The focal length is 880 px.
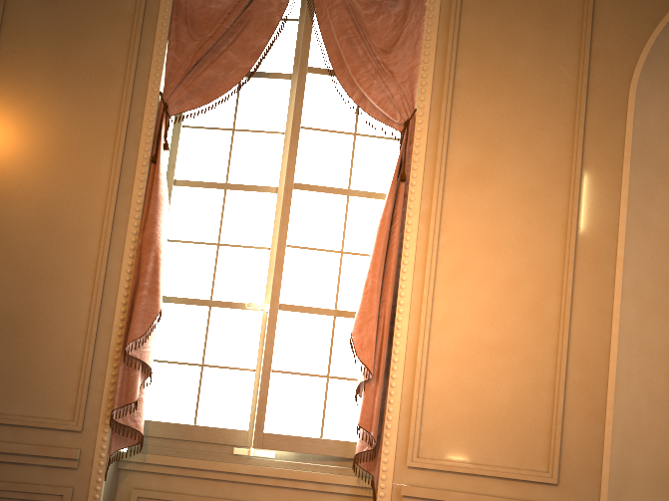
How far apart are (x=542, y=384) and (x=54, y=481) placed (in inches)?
91.1

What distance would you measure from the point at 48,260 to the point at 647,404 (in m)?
2.87

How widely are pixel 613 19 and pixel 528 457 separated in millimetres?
1988

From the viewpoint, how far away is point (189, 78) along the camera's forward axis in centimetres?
458

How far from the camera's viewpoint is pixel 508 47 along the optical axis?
4.23 meters

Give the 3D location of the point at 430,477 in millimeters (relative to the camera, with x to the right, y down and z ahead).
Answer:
(430, 1024, 3907)

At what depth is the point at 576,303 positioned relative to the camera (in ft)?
12.4

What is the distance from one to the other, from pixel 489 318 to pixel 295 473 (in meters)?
1.23

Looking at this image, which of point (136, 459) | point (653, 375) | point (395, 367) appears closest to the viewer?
point (653, 375)

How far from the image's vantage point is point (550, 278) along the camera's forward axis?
3.86m

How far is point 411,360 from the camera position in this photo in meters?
4.07

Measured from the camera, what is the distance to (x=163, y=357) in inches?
179

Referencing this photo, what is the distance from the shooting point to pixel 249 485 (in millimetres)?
4346

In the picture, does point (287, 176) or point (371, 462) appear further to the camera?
point (287, 176)

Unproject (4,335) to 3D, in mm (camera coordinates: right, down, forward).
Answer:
(-1559, 405, 4265)

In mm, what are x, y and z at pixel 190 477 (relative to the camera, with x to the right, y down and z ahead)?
(-718, 1137, 4401)

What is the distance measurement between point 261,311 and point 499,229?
1288 millimetres

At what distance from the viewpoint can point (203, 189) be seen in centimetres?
472

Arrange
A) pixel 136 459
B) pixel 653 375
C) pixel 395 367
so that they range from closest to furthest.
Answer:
pixel 653 375, pixel 395 367, pixel 136 459

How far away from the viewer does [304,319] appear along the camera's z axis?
4.40 m

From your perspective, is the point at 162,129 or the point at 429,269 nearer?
the point at 429,269

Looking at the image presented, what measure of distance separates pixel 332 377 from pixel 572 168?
1.52 m

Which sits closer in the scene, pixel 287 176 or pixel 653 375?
pixel 653 375
